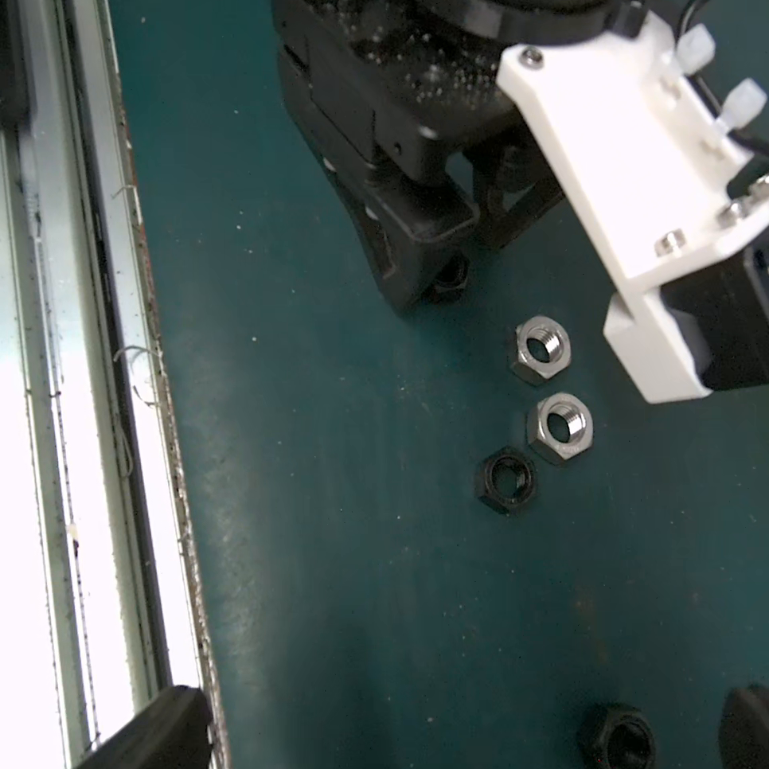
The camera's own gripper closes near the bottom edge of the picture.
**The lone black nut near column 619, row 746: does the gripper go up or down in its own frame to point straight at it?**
down

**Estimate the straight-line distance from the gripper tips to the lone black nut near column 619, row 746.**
13.0 centimeters

